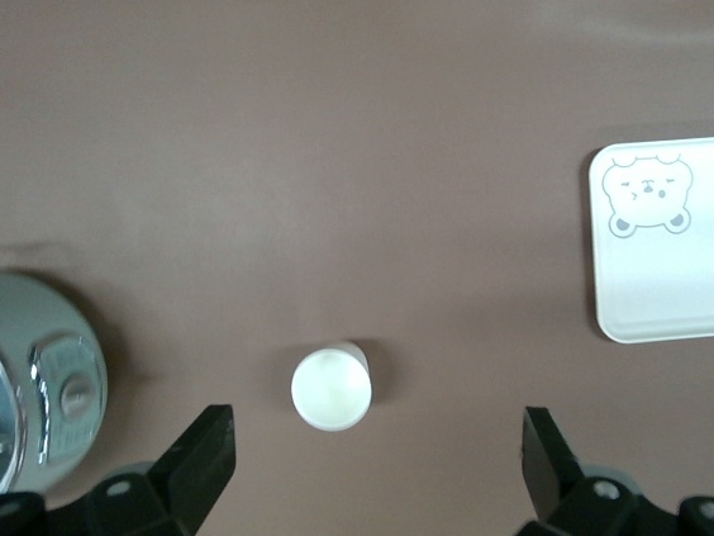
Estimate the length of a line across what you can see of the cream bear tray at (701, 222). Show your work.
Physical size ≈ 22.1 cm
Edge pixels: (697, 140), (711, 334)
Size in pixels = √((711 - 697)² + (334 - 140)²) = 195 px
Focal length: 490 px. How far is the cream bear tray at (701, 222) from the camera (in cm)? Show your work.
Depth = focal length · physical size / size in pixels = 490 · 22.1 / 195 = 55.5 cm
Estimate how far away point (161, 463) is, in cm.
11.7
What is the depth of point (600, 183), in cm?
54.5
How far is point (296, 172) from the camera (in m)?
0.548
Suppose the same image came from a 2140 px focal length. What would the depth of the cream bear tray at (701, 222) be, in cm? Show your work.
Depth = focal length · physical size / size in pixels = 2140 · 22.1 / 195 = 242.5 cm
